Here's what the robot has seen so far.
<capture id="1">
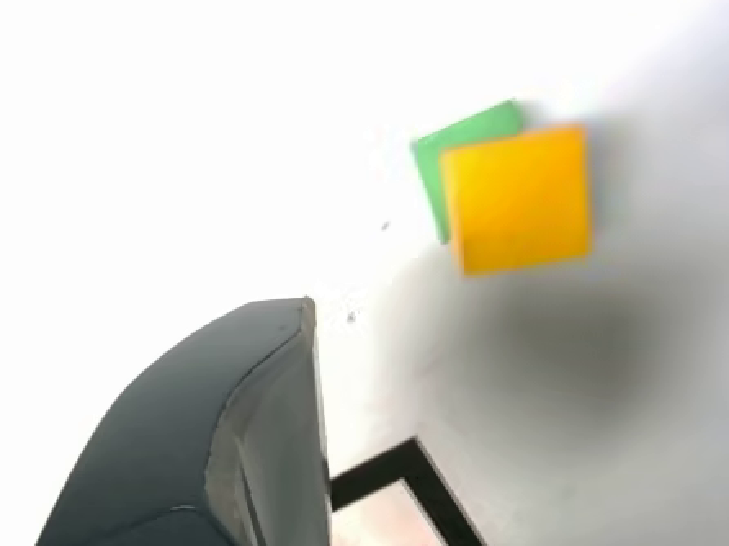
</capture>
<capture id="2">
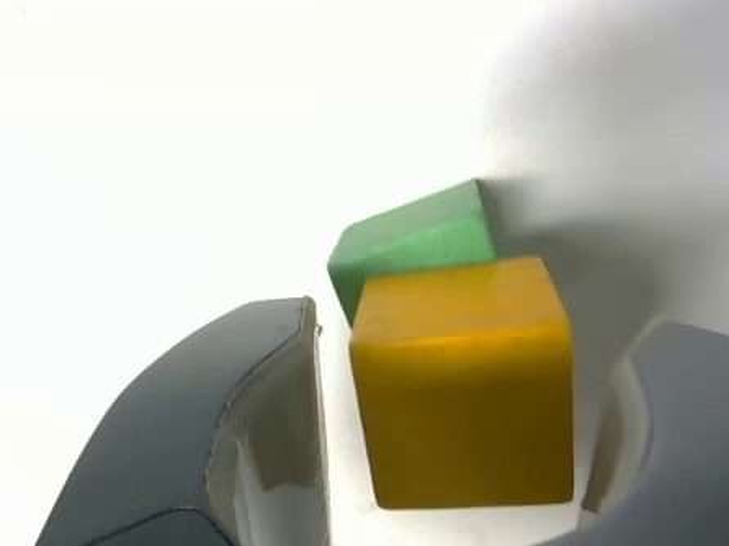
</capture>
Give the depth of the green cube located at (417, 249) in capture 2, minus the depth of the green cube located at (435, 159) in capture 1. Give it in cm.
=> -8.2 centimeters
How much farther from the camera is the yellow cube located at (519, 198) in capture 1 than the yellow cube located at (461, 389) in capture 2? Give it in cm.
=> 9.8 centimeters
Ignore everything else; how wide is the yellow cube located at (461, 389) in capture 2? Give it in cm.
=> 3.8 centimeters
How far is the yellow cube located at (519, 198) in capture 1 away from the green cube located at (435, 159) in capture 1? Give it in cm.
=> 3.6 centimeters
